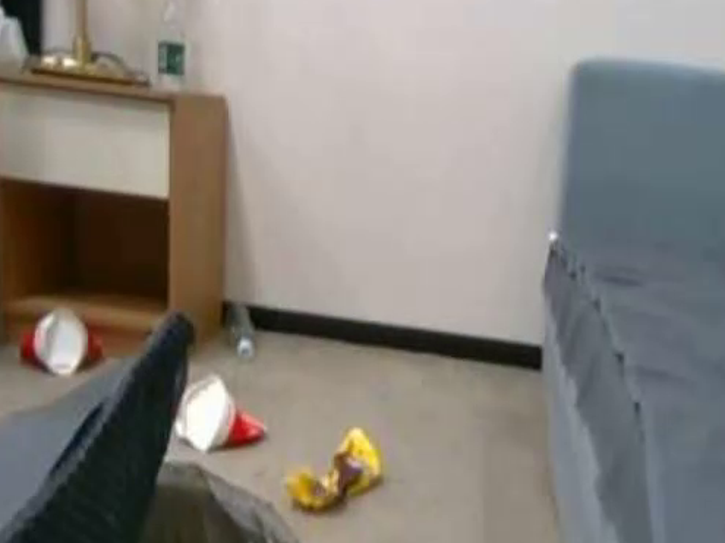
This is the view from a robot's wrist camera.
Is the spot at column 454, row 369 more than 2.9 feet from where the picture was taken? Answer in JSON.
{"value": true}
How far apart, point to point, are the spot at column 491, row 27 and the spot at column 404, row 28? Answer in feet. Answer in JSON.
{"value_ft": 0.6}
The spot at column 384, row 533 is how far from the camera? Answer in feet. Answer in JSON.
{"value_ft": 3.2}
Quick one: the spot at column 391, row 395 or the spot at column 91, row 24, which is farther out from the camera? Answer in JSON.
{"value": "spot at column 91, row 24"}
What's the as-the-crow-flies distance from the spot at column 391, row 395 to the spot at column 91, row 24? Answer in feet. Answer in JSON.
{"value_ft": 3.0}
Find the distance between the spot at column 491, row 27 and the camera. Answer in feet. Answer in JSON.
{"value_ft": 5.2}
